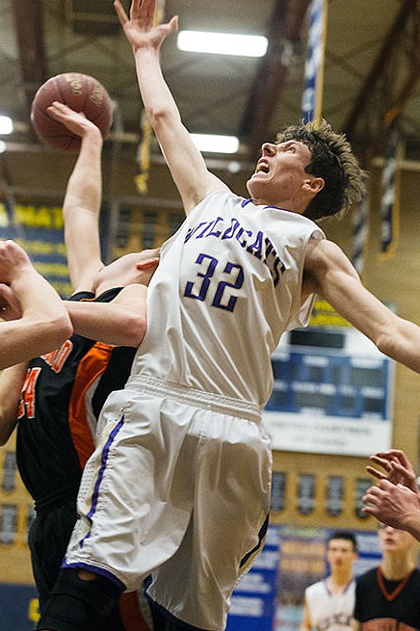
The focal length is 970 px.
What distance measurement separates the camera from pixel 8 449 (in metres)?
11.7

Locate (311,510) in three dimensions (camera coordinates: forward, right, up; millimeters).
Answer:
(11599, 1220, -2336)

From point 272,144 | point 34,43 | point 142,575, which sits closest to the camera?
point 142,575

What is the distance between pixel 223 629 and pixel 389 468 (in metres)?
0.83

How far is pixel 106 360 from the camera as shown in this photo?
3368 millimetres

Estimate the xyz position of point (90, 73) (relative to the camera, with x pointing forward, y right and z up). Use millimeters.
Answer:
(12318, -1528, 3080)

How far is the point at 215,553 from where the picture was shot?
3.01m

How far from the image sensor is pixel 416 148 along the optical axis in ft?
42.6

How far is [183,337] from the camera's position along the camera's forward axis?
120 inches

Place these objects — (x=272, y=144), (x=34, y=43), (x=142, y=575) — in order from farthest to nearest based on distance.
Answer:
(x=34, y=43) > (x=272, y=144) > (x=142, y=575)

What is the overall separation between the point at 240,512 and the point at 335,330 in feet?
29.3

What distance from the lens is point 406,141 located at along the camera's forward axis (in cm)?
1296

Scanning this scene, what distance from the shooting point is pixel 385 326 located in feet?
9.83

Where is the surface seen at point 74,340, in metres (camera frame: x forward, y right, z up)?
(3.47, -0.49, -0.09)

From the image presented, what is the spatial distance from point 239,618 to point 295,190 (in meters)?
8.63

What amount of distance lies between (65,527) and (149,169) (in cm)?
998

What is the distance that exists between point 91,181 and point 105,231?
818 cm

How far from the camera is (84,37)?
11.4 m

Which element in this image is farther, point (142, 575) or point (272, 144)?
point (272, 144)

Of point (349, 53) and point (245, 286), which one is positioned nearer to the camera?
point (245, 286)

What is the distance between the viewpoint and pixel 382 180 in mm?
12475

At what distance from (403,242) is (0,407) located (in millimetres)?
9741

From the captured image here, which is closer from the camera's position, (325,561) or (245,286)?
(245,286)
